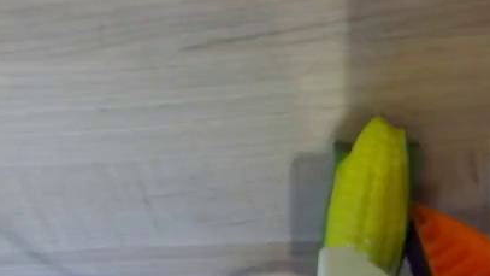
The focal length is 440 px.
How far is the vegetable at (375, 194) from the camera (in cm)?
17.7
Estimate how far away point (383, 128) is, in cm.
16.7
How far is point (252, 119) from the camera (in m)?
0.182
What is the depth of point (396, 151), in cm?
16.5
